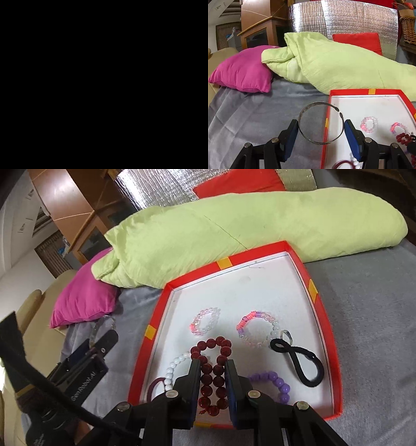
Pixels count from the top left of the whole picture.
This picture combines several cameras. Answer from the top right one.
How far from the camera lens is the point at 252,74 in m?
0.347

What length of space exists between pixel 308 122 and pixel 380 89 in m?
0.250

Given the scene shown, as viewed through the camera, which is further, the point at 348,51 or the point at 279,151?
the point at 348,51

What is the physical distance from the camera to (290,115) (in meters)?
0.276

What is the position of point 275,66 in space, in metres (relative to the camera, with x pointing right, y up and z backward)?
(-0.140, 0.072, -0.350)

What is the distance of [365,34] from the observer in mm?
655

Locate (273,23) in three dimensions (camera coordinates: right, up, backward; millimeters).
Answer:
(-314, 499, -630)

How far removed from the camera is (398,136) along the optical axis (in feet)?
0.428

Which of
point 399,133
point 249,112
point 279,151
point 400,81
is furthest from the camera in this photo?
point 249,112

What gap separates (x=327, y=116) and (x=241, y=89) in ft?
1.234

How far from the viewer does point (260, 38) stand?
27.24 inches

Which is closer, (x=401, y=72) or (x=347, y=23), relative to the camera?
(x=401, y=72)

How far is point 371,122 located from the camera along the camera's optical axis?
0.641ft

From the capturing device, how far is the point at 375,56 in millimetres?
276

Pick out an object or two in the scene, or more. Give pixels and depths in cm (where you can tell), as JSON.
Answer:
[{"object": "light green quilt", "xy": [336, 63], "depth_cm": 28.1}, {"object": "grey blanket", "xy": [257, 122], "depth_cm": 25.9}, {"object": "red box", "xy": [326, 135], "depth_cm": 18.3}, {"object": "silver metal bangle", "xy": [317, 143]}, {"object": "red cushion", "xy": [358, 41], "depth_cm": 67.3}, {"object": "silver foil panel", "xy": [344, 19], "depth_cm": 67.1}]

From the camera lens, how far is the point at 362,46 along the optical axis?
66.7 cm

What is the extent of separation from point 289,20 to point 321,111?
2.932 ft

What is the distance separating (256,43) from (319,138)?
35.57 inches
